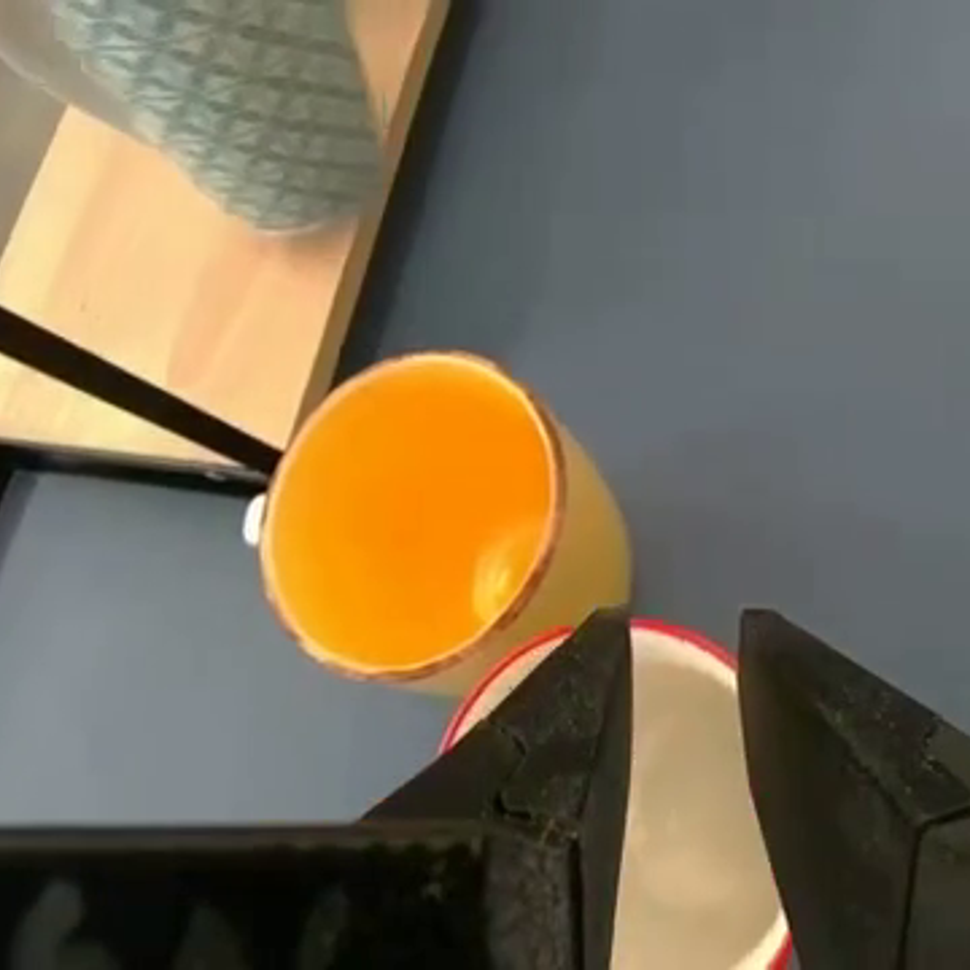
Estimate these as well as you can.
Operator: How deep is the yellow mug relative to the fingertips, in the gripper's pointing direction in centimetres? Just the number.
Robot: 16.7
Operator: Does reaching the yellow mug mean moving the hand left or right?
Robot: left
